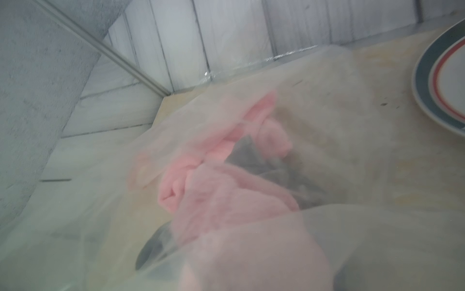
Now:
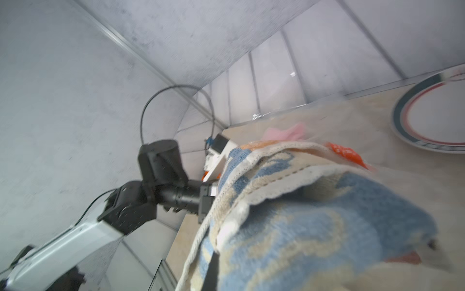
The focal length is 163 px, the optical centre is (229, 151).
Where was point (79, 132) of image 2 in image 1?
out of view
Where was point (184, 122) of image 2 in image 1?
[93, 82]
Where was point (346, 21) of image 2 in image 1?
out of view
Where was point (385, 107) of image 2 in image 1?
[395, 66]
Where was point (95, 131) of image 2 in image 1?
out of view
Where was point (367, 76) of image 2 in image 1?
[370, 14]
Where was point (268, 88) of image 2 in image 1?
[219, 29]
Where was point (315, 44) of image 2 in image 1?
out of view
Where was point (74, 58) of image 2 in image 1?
out of view
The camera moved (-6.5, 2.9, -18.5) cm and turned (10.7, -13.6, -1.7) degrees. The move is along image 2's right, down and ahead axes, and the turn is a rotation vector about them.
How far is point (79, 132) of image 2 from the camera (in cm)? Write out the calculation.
Match in image 1: out of view, so can't triangulate
Depth ≈ 60.4 cm
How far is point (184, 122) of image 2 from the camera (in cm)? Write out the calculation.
Match in image 1: (93, 82)
Lens distortion: small
With the camera's turn undone = (93, 82) rotated by (-10.7, 13.6, 1.7) degrees = (155, 120)
Parallax in x = 155 - 184 = -29 px
Pixels from centre = 155 - 229 = -74 px
Depth = (focal length × move right - pixels from centre × move ahead) / parallax = (163 × (-6.5) - (-74) × (-18.5)) / (-29) = (-1059.5 - 1369) / (-29) = -2428.5 / (-29) = 83.7 cm
